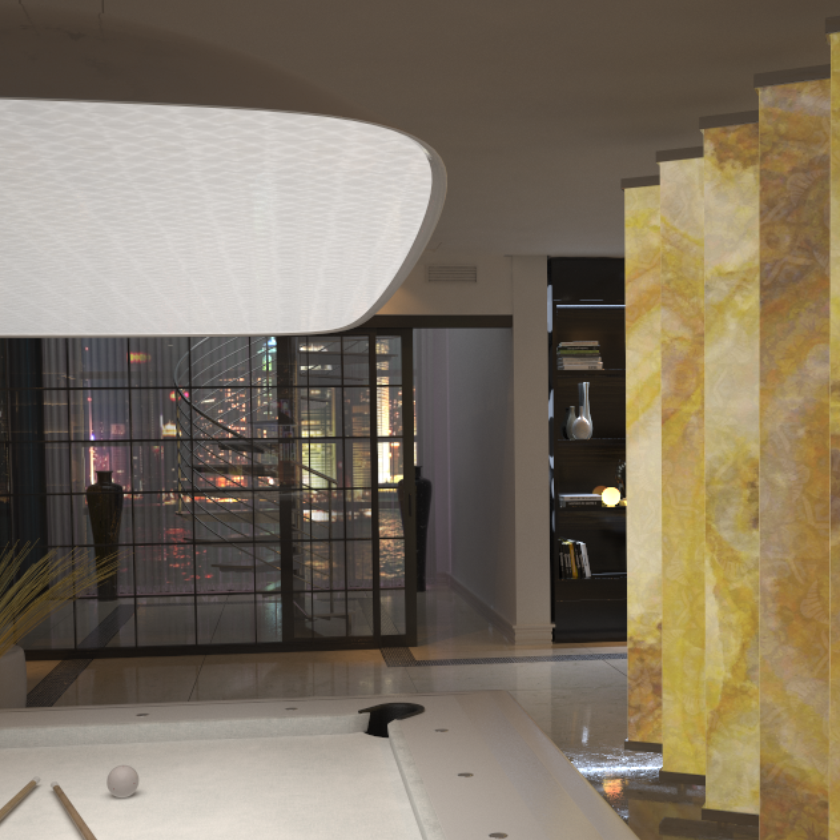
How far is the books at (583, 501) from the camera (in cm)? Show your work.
Edges: (558, 500), (602, 500)
Real size: about 30.9 cm
Apparent size = 602 - 558 = 44 px
Focal length: about 1180 px
Depth = focal length * real size / apparent size = 1180 * 30.9 / 44 = 828.7 cm
